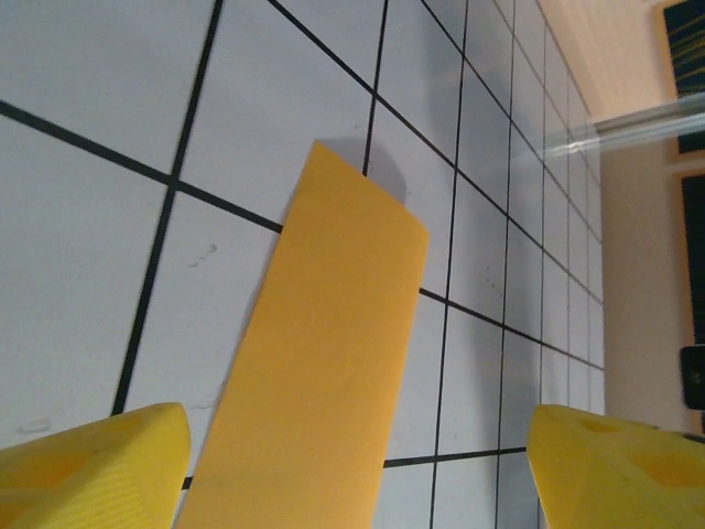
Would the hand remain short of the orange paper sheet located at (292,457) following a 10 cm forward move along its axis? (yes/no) No
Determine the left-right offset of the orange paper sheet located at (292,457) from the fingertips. Left 2.6 cm
